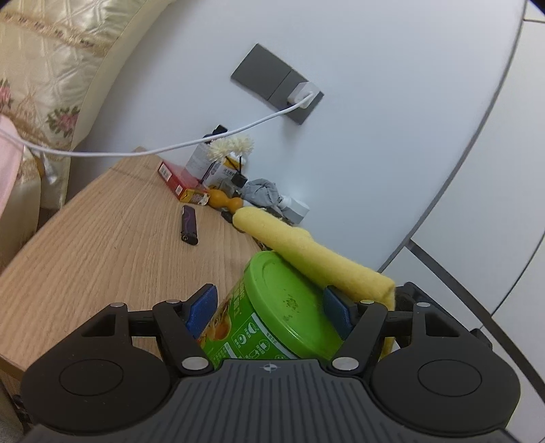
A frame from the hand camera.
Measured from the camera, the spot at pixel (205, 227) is 313 millimetres away.
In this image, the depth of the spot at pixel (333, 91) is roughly 434 millimetres.
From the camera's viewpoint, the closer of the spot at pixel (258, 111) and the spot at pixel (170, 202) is the spot at pixel (170, 202).
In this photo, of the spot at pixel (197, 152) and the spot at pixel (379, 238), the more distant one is the spot at pixel (379, 238).
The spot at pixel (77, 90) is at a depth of 240 millimetres.
